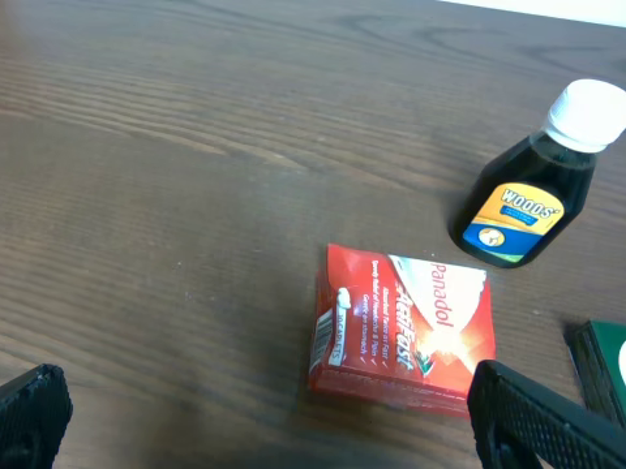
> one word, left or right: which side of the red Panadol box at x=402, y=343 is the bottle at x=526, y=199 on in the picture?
Right.
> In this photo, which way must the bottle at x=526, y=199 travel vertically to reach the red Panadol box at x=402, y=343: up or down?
Down.
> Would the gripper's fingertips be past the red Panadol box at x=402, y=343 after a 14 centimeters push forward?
Yes.
